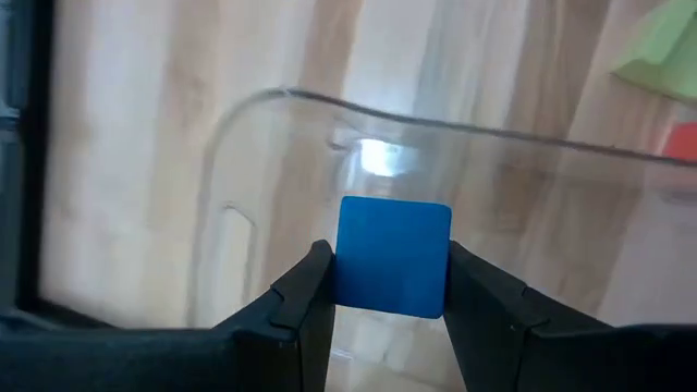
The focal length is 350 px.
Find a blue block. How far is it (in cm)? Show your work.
Location: (393, 239)
Edges: (335, 252), (447, 262)
Apparent size = sqrt((447 - 335)^2 + (262 - 252)^2) = 112 px
Physical size: about 3.0 cm
Distance from the camera = focal length * physical size / apparent size = 350 * 3.0 / 112 = 9.4 cm
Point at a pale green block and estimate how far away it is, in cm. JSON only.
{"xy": [657, 65], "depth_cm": 16.4}
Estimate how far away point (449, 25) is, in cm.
20.5
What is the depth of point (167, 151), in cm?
25.9
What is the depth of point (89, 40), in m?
0.26
